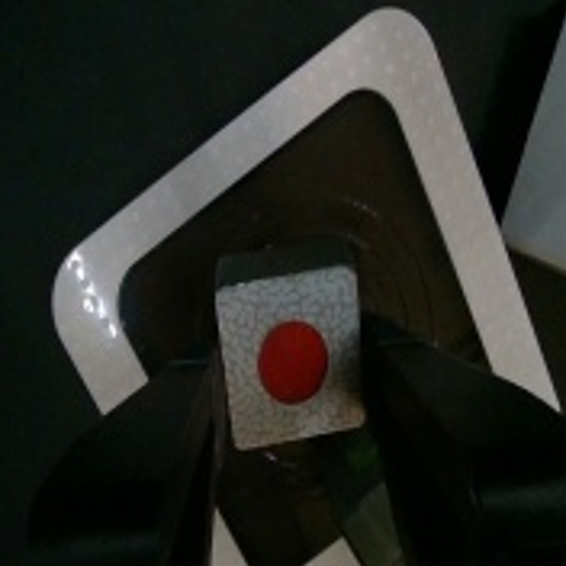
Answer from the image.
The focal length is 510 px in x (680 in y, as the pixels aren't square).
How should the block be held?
Grip it evenly by its two opposite sides, firmly enough that it doesn't slip or twist.
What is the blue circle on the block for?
The circle on the block is red, not blue, and its purpose isn't clear from the photo.
Tell me how far into the scene the surface at (43, 146) sits, measured from the camera. (in mm) Digits only.
194
Quick one: depth of the surface at (352, 188), in mm? Digits only.
200
What depth does the camera see the white tray at (348, 88) at, in mm? Digits only.
191
distance camera the surface at (535, 197)
(in mm) Digits only.
206
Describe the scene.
A dark gripper seen from above has its two fingers on either side of a small block whose pale, crackle-patterned face carries a red circle. Beneath it is a dark-centred, tray-like shape with a wide, pale, rounded border. The surroundings are dim, with part of another pale object at the right edge.
